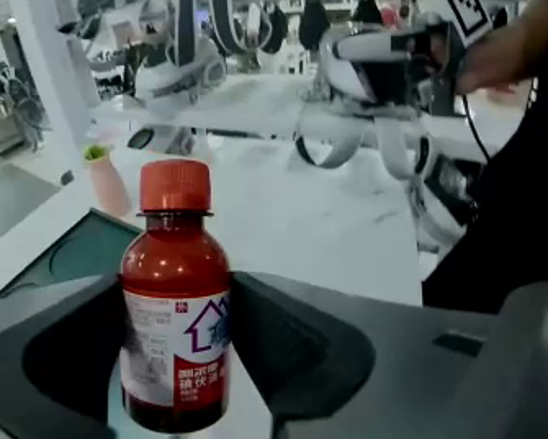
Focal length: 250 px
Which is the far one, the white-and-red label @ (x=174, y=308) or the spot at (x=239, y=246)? spot at (x=239, y=246)
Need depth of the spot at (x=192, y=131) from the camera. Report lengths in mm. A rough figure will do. 1340
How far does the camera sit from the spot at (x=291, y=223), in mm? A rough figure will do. 414
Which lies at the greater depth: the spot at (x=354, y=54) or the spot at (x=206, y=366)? spot at (x=354, y=54)
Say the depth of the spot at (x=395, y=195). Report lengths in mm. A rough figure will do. 455
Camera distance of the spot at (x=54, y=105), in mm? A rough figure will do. 803
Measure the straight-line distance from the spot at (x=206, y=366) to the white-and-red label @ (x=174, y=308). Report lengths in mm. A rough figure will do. 30
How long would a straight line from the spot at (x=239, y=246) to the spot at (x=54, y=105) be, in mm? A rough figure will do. 1242
